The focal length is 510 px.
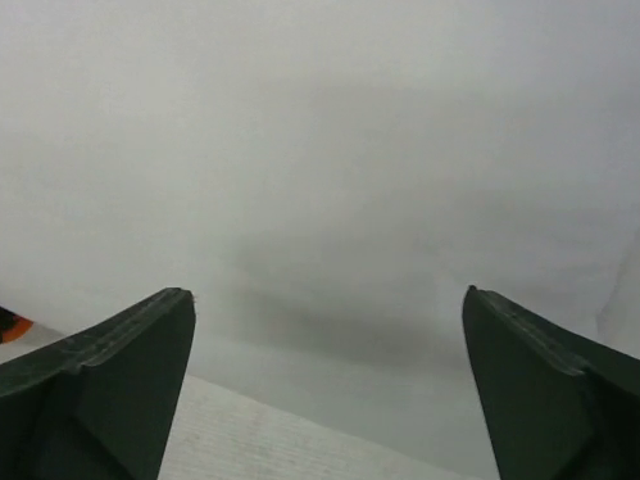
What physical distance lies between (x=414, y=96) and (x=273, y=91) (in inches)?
3.69

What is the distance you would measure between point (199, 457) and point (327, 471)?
3.83 inches

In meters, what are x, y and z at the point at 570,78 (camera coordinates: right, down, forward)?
(0.161, -0.104, 0.318)

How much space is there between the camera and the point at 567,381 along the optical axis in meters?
0.09

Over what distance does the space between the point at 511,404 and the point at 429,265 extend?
23.1cm

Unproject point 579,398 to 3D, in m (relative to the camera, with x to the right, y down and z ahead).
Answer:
(0.042, 0.026, 0.081)

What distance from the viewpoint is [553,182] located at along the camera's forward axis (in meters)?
0.33

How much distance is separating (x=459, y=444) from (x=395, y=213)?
0.17 metres

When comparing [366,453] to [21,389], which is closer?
[21,389]

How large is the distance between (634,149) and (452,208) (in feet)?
0.40

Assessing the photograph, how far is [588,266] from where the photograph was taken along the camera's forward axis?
32.6cm

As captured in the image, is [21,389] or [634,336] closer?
[21,389]

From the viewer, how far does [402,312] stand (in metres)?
0.34

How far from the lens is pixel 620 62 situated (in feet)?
1.02

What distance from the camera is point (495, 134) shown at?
0.33 metres

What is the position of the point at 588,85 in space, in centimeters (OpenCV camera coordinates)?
(17.2, -9.9, 31.6)

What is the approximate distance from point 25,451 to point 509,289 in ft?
1.03

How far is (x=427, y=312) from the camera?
343 mm

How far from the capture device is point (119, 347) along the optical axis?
0.10m

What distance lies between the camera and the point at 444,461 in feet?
1.16

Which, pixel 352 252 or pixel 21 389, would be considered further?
pixel 352 252
